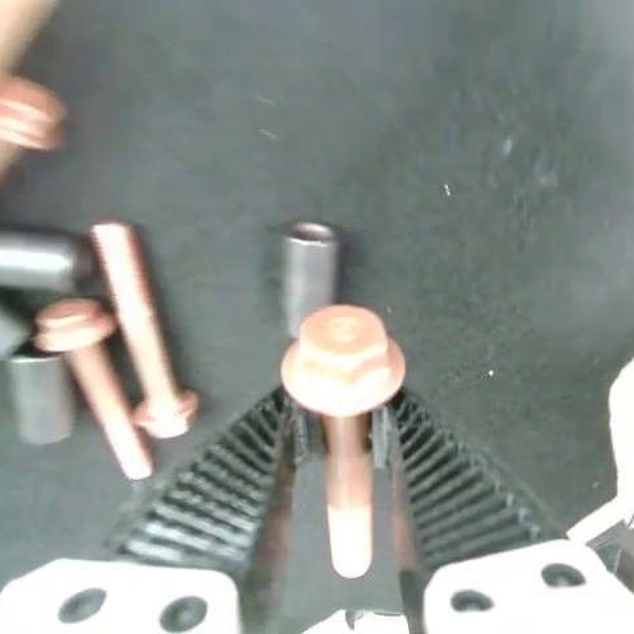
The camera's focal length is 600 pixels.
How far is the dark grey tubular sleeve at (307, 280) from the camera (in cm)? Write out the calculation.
True size ≈ 1.8 cm
Edge pixels: (281, 280), (337, 280)
Size in the image = 337 − 281 = 56 px
Distance = focal length × true size ÷ size in the image = 600 × 1.8 ÷ 56 = 19.3 cm
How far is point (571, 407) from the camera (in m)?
0.221
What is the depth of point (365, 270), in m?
0.195
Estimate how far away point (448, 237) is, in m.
0.191
